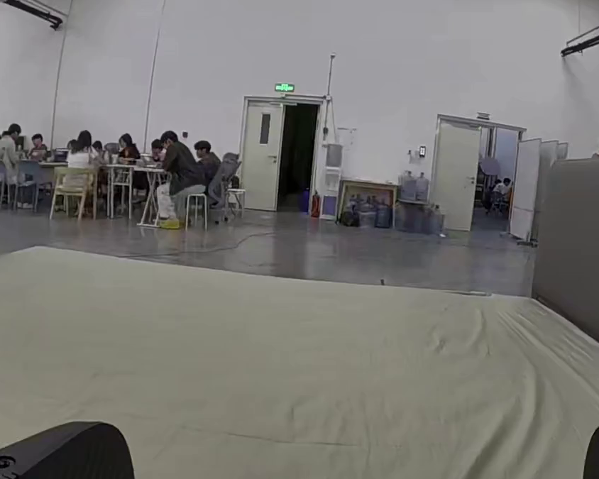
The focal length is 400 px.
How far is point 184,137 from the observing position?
24.538ft

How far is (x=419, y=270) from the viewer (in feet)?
13.76

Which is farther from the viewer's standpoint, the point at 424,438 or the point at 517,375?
the point at 517,375

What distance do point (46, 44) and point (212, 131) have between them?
15.489 feet

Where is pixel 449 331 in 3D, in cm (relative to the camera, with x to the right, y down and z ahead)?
(37.9, 23.6, 96.4)

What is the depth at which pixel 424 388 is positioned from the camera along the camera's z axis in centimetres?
68.4

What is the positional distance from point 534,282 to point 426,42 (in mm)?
6805

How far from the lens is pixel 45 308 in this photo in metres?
0.91

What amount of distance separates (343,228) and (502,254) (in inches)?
100.22

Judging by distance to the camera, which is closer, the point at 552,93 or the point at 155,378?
the point at 155,378

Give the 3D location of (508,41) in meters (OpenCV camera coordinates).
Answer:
(3.931, -3.885, 6.479)

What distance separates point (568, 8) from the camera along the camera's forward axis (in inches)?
240.98

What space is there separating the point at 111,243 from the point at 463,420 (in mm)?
4199

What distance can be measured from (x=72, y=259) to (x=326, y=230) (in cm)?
490.8

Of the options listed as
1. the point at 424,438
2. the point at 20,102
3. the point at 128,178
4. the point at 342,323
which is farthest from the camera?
the point at 20,102

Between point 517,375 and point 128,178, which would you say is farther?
point 128,178

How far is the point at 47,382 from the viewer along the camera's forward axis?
59.2 cm

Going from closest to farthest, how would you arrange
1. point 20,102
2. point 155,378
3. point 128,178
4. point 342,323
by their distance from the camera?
1. point 155,378
2. point 342,323
3. point 128,178
4. point 20,102

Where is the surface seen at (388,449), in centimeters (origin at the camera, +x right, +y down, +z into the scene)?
(11.8, 29.8, 51.2)

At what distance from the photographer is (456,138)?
694.7 cm

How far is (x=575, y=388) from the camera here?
644mm

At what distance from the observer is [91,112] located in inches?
296.71

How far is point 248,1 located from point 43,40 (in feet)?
15.92
